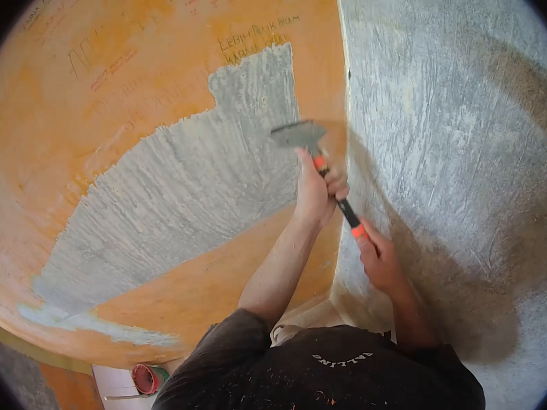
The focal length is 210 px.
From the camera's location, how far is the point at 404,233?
0.359m

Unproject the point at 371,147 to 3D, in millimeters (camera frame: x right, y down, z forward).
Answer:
(181, -109, 351)

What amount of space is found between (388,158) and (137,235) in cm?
49.2

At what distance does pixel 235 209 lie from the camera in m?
0.425

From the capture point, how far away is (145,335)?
0.683m

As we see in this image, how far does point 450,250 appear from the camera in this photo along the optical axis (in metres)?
0.238

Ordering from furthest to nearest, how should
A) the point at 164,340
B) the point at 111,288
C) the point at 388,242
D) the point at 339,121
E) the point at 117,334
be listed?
the point at 164,340 → the point at 117,334 → the point at 111,288 → the point at 339,121 → the point at 388,242

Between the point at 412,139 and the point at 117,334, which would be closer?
the point at 412,139

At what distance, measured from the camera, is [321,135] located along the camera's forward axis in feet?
1.120

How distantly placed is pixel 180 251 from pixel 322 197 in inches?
12.97

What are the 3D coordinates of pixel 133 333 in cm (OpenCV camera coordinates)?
(-61.6, 54.9, 63.4)

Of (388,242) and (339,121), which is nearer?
(388,242)

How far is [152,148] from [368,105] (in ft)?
1.132

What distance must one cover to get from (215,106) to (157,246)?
1.017 feet

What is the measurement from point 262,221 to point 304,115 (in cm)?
25.6

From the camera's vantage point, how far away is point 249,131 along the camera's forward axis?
1.046 feet

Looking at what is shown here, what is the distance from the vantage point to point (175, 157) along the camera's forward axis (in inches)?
11.52

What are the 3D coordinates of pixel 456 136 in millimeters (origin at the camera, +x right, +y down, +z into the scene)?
(213, -83, 167)

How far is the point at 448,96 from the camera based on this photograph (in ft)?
0.491

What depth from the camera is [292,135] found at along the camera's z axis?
0.330 m

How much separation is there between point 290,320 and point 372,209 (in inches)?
49.09

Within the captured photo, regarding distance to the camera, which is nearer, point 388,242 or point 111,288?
point 388,242

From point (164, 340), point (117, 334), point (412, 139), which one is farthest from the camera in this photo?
point (164, 340)
